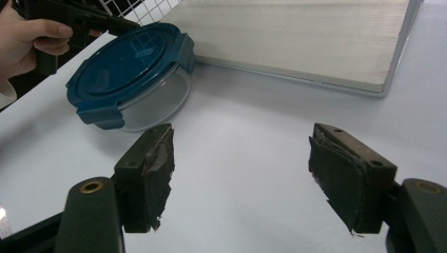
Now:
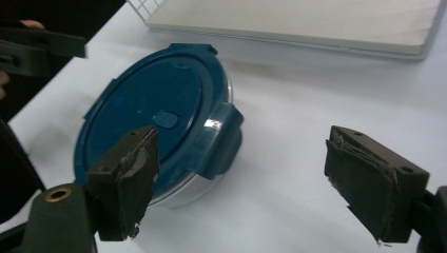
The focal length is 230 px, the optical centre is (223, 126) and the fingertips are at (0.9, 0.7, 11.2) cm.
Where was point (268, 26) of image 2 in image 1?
[252, 58]
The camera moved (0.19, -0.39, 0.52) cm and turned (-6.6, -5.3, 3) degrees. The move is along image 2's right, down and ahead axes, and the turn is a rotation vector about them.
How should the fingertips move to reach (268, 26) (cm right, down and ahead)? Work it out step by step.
Match in image 1: (252, 58)
Lens distortion: small
Without the rotation = (252, 58) rotated by (6.6, 5.3, -3) degrees = (271, 25)
Disparity in x = 271 - 268 = 3 px, too small to triangulate
Depth ~ 25.6 cm
Right of the camera = (x - centre x) * depth / focal length = (268 - 223) * 25.6 / 230 = 5.0 cm
Down from the camera = (y - centre y) * depth / focal length = (26 - 126) * 25.6 / 230 = -11.1 cm
From the fingertips = (right, down, depth) - fingertips = (5.0, -11.1, 25.6) - (0.9, 0.7, 11.2) = (4.1, -11.8, 14.4) cm
Would the fingertips close on that exact spot? no
